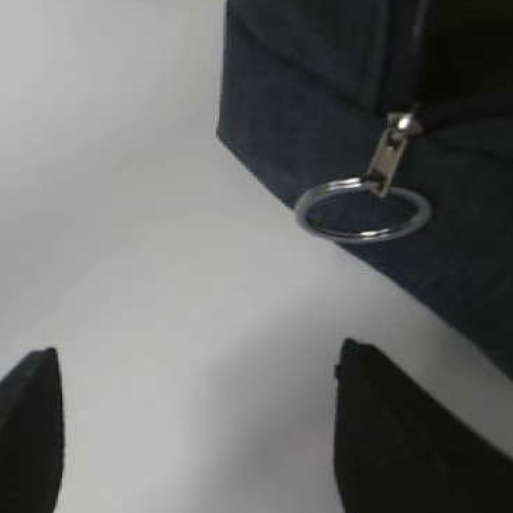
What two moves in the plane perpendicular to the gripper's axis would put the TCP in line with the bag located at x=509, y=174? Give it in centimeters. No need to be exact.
6 cm right, then 3 cm up.
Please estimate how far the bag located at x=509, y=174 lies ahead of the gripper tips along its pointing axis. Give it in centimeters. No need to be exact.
About 3 cm.
